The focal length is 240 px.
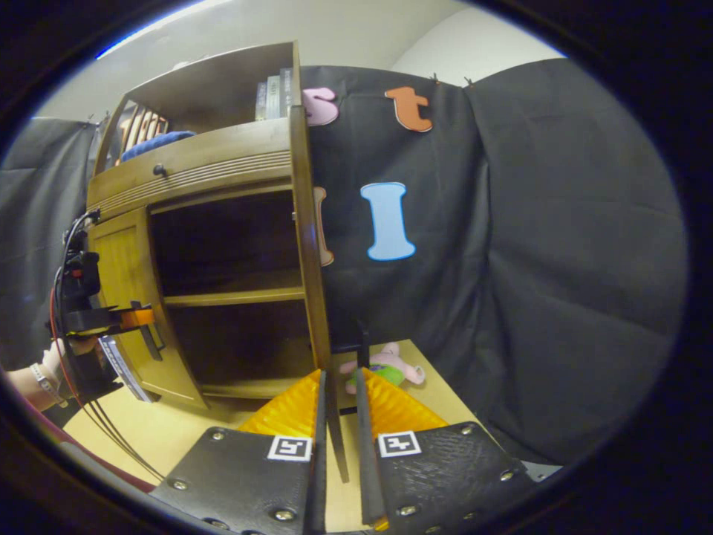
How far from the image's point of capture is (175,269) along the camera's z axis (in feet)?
2.127

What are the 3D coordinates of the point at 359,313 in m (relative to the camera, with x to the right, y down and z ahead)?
(0.012, 0.204, 0.908)

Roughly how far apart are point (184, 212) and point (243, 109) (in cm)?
50.5

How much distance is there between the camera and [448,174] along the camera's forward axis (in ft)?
2.842

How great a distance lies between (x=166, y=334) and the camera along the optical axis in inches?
12.46

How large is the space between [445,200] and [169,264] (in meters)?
1.072

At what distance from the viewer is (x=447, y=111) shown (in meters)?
0.822

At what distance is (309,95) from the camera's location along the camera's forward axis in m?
0.750

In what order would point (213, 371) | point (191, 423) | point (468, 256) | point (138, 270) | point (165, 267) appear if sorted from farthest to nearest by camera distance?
point (468, 256)
point (165, 267)
point (213, 371)
point (191, 423)
point (138, 270)

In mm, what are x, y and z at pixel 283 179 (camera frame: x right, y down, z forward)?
(-123, -174, 371)

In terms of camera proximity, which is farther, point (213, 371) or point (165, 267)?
point (165, 267)

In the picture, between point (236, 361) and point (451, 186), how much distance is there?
1.069 metres

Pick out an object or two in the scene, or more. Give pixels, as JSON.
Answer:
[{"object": "light wooden table", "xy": [171, 438]}]

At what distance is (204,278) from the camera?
23.09 inches

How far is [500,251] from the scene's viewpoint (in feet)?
2.950

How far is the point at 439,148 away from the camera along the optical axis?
84.7 centimetres

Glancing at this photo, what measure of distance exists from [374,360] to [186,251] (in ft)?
2.354

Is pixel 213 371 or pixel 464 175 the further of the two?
pixel 464 175
